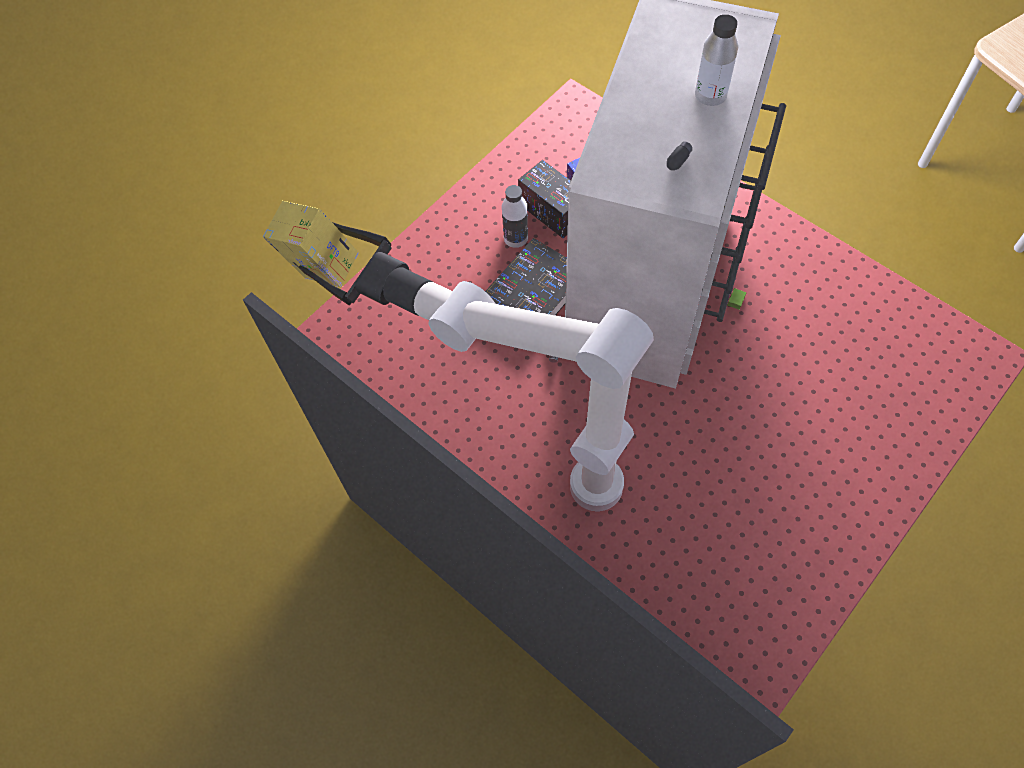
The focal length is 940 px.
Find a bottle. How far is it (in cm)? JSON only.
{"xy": [717, 62], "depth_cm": 126.3}
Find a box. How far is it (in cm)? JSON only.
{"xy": [547, 196], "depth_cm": 176.1}
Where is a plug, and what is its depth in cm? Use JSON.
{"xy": [679, 156], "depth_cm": 126.8}
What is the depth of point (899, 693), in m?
2.165
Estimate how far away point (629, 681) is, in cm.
164.8
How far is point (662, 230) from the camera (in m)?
1.281
